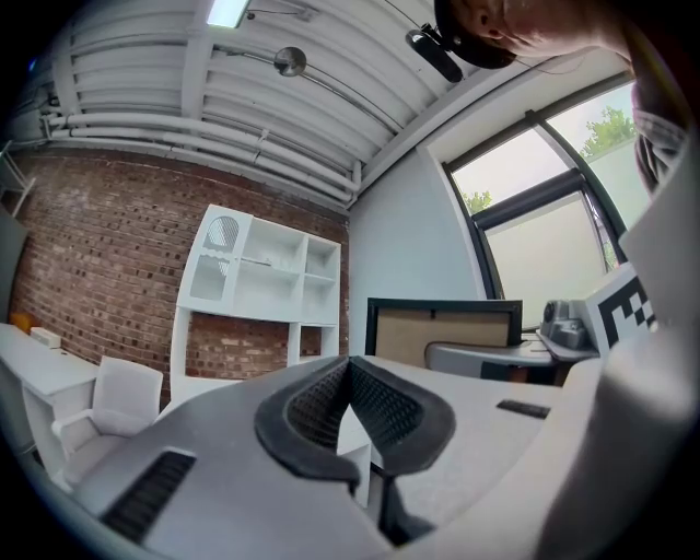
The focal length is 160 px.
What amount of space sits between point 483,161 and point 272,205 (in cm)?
196.7

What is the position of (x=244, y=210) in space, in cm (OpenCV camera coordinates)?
(-91.9, -59.2, 123.4)

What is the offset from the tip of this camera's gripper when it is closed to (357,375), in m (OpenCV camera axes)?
(-0.004, 0.008, -0.014)

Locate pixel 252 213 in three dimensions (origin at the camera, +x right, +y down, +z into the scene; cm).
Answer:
(-85.8, -56.7, 126.8)

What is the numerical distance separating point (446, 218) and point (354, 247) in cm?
99.1

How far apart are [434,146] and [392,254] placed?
41.90 inches

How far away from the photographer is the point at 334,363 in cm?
9.7

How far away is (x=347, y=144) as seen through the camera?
140.4 cm

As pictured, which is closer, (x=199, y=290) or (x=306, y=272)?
(x=199, y=290)

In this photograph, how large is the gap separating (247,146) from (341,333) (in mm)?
1873

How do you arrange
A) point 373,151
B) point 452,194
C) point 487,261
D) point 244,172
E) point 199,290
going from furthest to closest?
point 373,151
point 244,172
point 452,194
point 487,261
point 199,290

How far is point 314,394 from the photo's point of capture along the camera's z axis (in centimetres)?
7.1

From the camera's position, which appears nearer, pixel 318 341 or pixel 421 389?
pixel 421 389

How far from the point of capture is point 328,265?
1.402 meters

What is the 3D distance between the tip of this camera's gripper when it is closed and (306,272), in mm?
1101

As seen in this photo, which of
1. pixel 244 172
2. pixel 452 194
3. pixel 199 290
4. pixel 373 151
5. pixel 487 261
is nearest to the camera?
pixel 199 290

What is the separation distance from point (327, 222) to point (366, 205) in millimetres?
474

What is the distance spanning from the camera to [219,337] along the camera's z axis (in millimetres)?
925

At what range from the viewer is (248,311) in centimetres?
103.5

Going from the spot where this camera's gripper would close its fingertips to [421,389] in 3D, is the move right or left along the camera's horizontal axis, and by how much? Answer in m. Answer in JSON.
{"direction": "right", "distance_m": 0.024}

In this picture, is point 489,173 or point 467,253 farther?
point 489,173

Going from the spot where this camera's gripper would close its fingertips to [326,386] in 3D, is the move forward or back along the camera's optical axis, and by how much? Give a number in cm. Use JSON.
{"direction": "back", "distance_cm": 2.8}

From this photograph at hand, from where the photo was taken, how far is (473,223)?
98.3 cm

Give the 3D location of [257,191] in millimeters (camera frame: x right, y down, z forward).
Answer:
(-878, -822, 1342)

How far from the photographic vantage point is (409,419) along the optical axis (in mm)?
56

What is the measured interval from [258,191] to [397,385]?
1.789 metres

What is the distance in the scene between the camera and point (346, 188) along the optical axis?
5.284 feet
